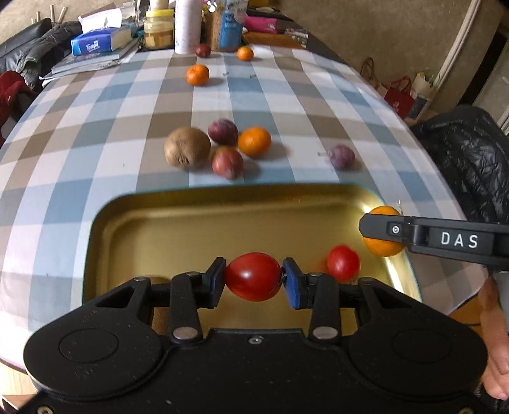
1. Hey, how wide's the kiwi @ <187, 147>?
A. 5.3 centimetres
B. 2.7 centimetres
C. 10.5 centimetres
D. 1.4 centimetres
A. 5.3 centimetres
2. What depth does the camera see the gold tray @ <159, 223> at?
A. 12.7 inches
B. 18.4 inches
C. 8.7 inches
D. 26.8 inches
C. 8.7 inches
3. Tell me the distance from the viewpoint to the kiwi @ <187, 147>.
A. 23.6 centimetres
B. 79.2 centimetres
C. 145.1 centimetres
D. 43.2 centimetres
A. 23.6 centimetres
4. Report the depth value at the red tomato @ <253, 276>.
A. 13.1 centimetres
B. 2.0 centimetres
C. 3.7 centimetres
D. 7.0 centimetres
A. 13.1 centimetres
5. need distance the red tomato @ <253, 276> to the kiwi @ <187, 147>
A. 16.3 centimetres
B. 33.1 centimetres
A. 16.3 centimetres
